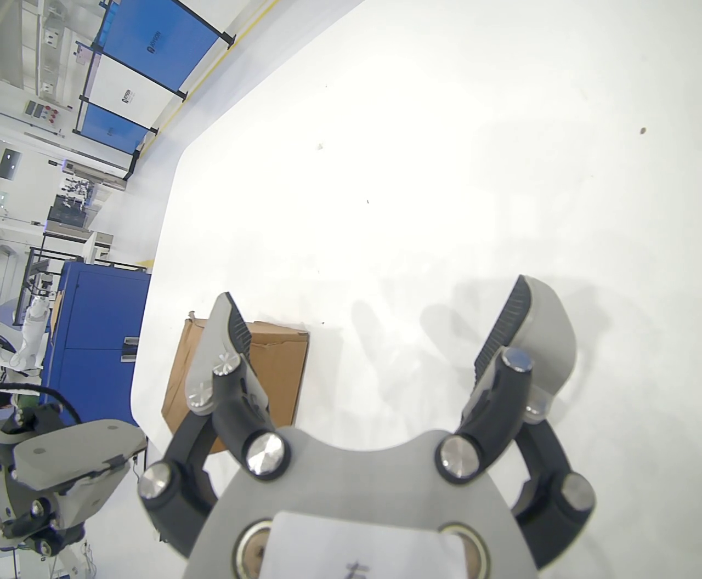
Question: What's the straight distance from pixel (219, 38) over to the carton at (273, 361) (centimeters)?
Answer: About 448.3cm.

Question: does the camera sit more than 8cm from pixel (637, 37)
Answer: Yes.

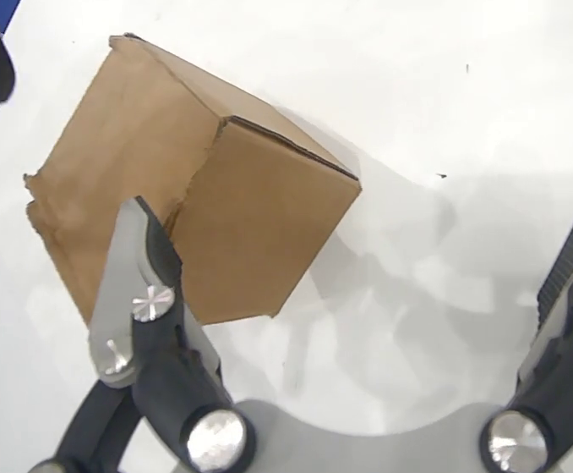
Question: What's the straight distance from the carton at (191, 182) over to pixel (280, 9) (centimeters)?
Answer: About 15.5cm.

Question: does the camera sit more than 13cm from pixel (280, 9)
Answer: Yes.

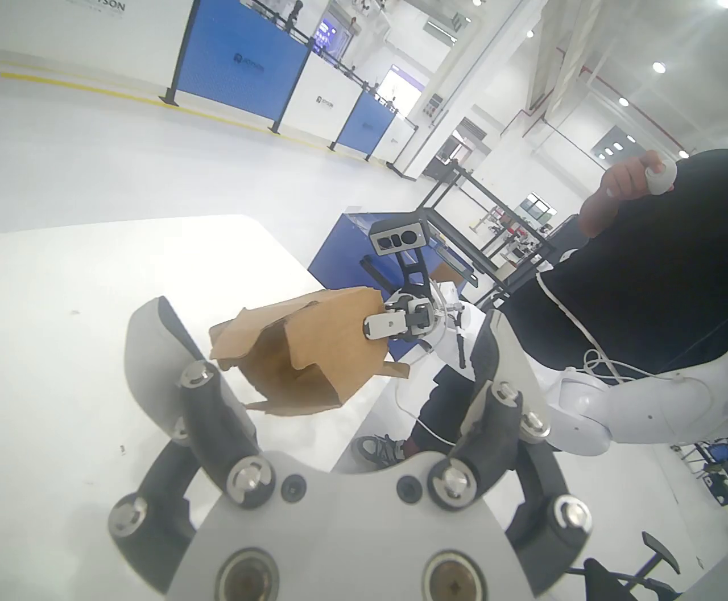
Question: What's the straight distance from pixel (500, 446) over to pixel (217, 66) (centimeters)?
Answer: About 379.7cm.

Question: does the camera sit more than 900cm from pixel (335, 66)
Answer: No.

